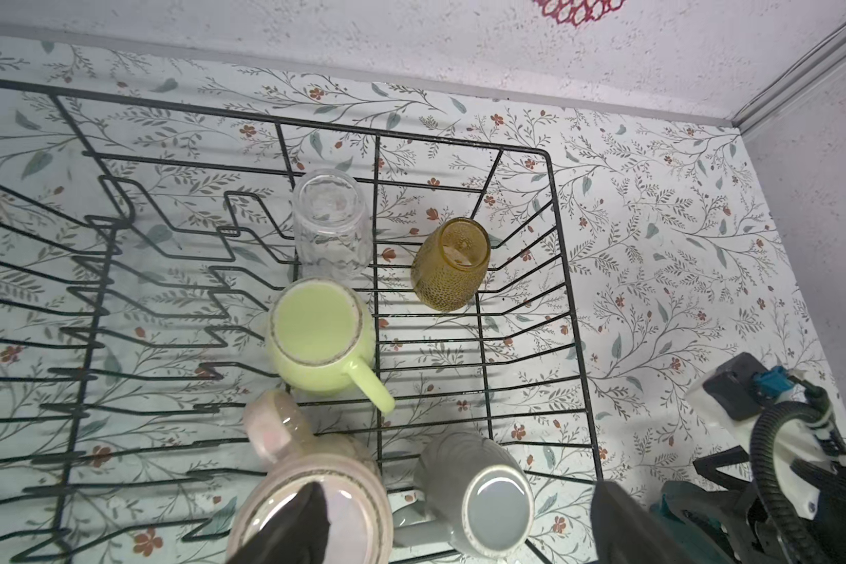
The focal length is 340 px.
[request] quick one: does the dish rack at (149, 262) move right or left to get to the grey mug at (474, 510)?
[reply] right
[request] Name the horizontal direction in the image that the yellow-green mug at (320, 322) should be moved to align with the gripper.
[reply] right
[request] quick one: does the amber tumbler at (450, 264) move right or left to get to the dish rack at (149, 262)?
[reply] left
[request] Ignoring horizontal offset, is the grey mug at (474, 510) down or up from the yellow-green mug at (320, 322) in the frame?
[reply] down
[request] Is 18 cm of forward travel too little to carry the fingertips to the point where they line up with the yellow-green mug at (320, 322)?
[reply] nope
